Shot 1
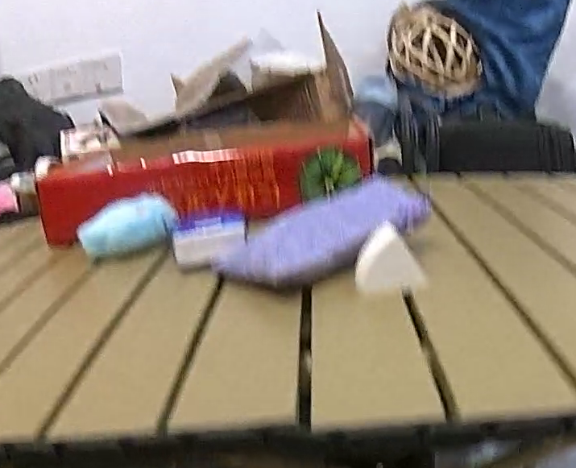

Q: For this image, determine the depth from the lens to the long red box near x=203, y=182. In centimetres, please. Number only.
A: 55.2
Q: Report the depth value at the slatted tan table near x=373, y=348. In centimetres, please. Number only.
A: 28.1
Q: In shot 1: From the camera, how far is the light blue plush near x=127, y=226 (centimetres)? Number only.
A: 48.8
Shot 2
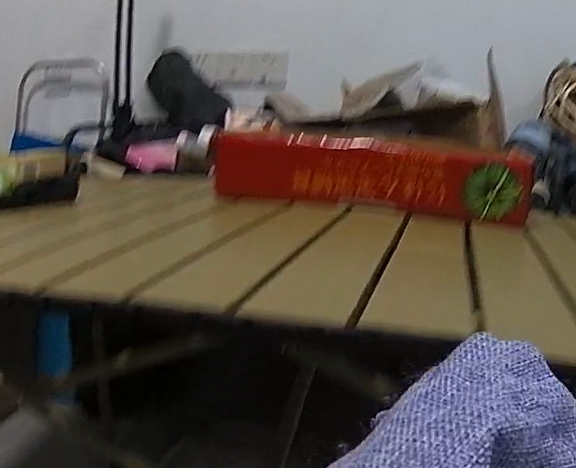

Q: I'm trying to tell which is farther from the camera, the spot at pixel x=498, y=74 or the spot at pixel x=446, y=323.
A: spot at pixel x=498, y=74
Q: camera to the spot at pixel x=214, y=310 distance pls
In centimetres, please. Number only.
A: 28.4
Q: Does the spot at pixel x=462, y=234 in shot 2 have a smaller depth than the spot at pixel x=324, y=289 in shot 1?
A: no
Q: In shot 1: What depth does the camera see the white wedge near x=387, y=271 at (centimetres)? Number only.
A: 34.6
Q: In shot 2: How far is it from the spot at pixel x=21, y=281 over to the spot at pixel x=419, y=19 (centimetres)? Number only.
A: 115.7
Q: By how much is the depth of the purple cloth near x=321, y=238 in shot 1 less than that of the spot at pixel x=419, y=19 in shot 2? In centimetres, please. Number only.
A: 89.3
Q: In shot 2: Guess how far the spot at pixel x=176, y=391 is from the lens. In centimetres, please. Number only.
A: 125.8
